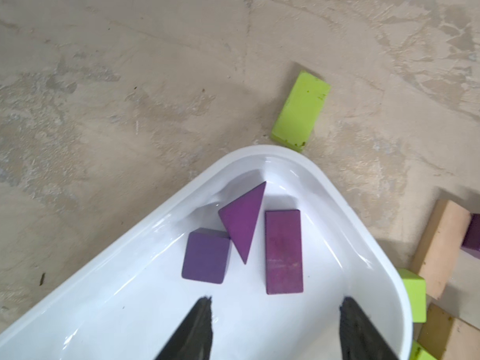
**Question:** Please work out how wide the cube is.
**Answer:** 1.2 inches

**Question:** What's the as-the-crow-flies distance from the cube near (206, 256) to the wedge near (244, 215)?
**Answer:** 1.4 inches

